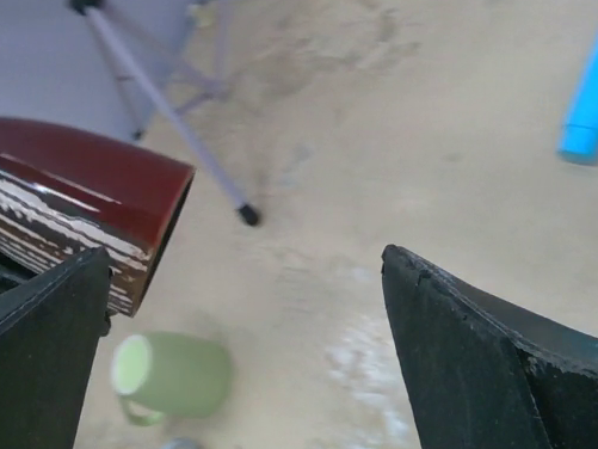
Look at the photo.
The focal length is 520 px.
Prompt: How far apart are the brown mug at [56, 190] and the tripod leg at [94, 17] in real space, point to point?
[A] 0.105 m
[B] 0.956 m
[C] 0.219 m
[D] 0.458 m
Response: D

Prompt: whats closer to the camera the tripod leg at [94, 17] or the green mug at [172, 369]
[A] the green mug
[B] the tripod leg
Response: A

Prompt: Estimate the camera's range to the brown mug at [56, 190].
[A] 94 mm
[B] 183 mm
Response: B

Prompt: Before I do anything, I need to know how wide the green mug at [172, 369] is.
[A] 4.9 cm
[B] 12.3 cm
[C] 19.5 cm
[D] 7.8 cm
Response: B

